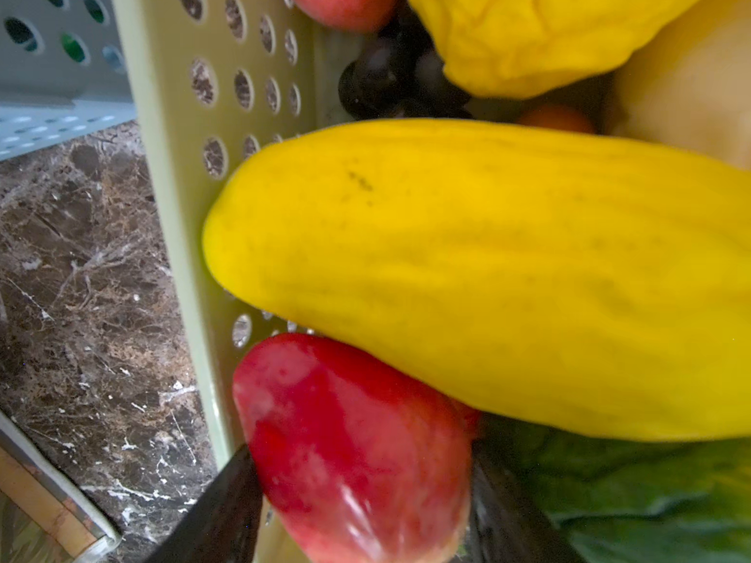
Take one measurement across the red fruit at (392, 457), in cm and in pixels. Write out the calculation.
Actual span ≈ 5.7 cm
Edges: (248, 444), (471, 465)
Apparent span = √((471 − 248)² + (465 − 444)²) = 224 px
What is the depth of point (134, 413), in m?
0.22
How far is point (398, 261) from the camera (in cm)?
5.6
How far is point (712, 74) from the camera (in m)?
0.06
